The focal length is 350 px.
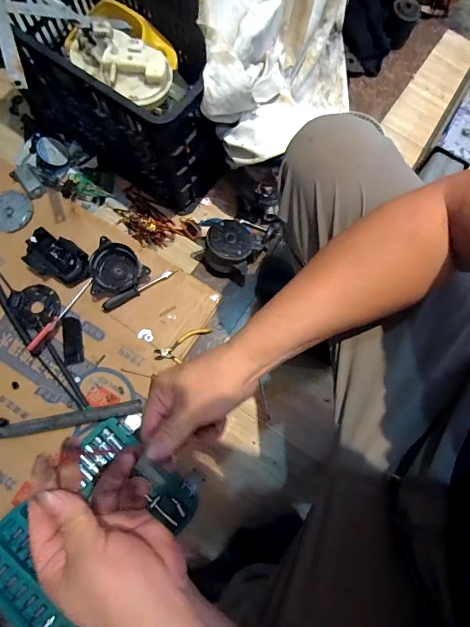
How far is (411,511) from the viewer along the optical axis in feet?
1.006

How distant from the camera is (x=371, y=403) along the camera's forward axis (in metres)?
0.381

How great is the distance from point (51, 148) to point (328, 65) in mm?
690

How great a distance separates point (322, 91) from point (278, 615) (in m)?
1.057

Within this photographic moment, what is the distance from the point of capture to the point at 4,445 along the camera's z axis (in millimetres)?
713

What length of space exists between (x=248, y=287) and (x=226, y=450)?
35.3 centimetres

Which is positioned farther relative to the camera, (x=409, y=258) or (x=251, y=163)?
(x=251, y=163)

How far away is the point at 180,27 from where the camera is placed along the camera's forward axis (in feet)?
2.871

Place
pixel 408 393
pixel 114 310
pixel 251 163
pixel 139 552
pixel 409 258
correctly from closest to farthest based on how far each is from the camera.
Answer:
pixel 139 552 < pixel 409 258 < pixel 408 393 < pixel 251 163 < pixel 114 310

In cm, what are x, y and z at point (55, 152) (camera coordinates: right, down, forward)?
(-40.7, -36.2, 85.3)

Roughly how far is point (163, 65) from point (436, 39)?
35.35 inches

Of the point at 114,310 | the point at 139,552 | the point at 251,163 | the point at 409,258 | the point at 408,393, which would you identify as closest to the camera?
the point at 139,552

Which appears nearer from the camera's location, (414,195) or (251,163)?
(414,195)

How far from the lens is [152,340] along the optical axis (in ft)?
2.489

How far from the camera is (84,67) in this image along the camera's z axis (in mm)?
688

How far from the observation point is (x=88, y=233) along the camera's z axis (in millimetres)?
823

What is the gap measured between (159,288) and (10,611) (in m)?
0.656

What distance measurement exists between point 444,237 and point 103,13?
38.20 inches

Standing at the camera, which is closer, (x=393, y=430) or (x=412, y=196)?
(x=412, y=196)

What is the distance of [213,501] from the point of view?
677 millimetres

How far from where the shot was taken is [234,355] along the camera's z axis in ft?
1.017

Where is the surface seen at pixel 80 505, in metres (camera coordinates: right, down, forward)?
(-0.106, 0.136, 0.246)

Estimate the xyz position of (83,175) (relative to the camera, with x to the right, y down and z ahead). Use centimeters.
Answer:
(-35.5, -32.0, 87.8)
